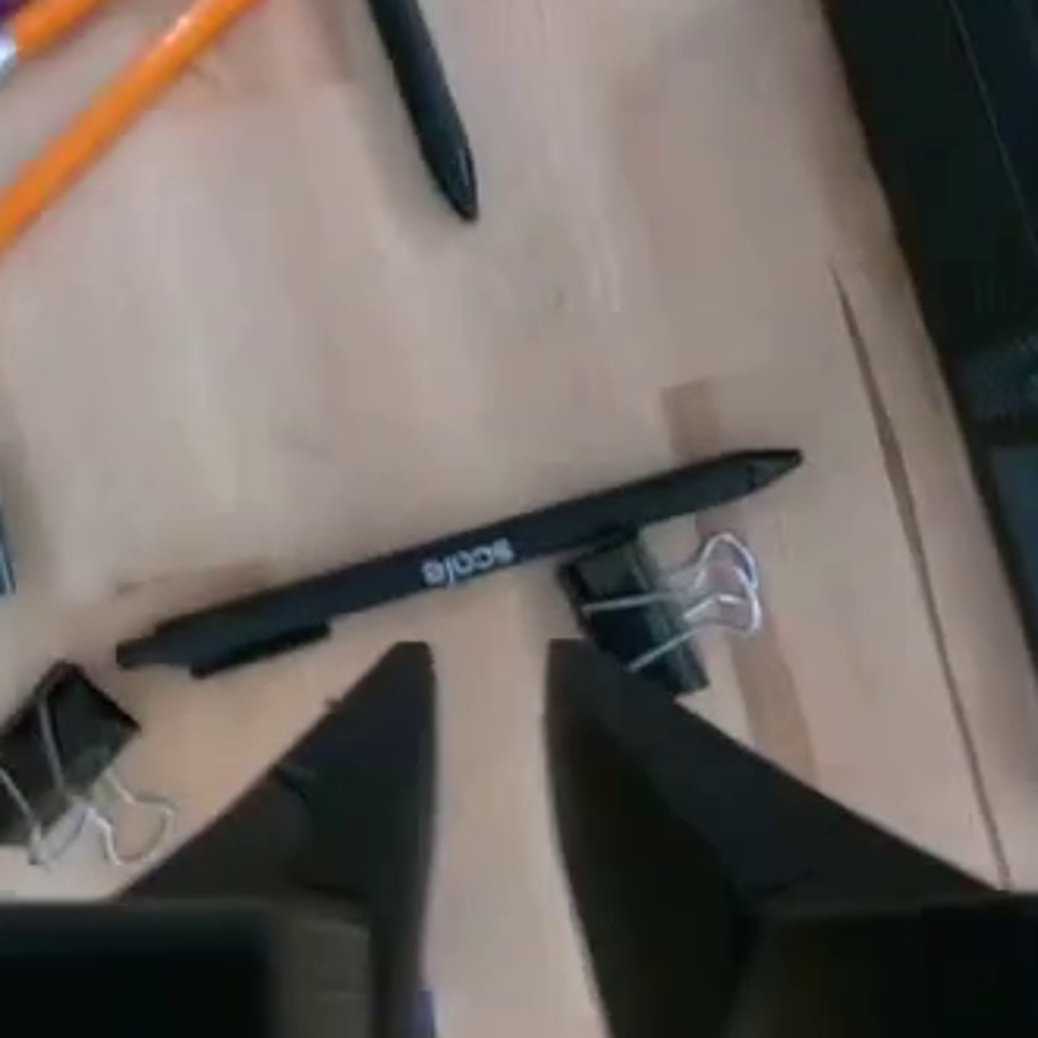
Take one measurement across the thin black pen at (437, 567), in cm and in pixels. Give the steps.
Actual size ≈ 14.2 cm
Edges: (128, 666), (796, 453)
Apparent size = √((796 - 128)² + (666 - 453)²) = 701 px
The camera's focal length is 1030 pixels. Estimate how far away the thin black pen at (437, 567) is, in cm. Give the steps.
Depth = focal length × actual size / apparent size = 1030 × 14.2 / 701 = 20.9 cm
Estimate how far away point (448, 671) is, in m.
0.210
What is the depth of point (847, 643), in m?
0.214
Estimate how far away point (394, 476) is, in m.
0.211
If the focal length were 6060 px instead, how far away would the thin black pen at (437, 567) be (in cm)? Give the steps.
Depth = focal length × actual size / apparent size = 6060 × 14.2 / 701 = 122.8 cm
